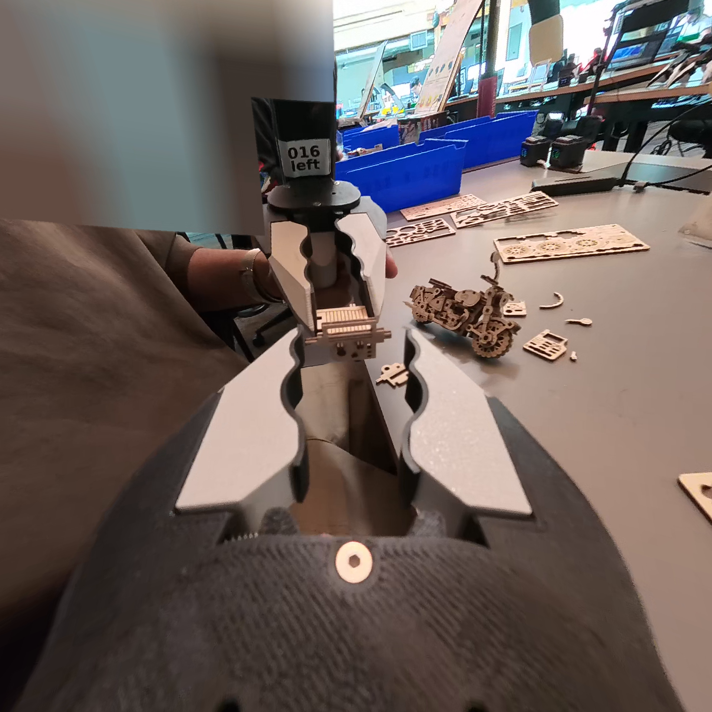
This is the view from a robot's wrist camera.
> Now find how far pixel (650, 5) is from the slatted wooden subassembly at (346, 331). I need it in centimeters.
roughly 258.2 cm
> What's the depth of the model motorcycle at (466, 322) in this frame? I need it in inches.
roughly 11.3 in
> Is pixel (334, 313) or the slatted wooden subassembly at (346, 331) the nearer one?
the slatted wooden subassembly at (346, 331)
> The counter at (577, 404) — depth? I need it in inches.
roughly 8.9 in
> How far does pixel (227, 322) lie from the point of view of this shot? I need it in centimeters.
roughly 41.1 cm
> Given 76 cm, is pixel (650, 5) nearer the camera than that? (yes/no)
no
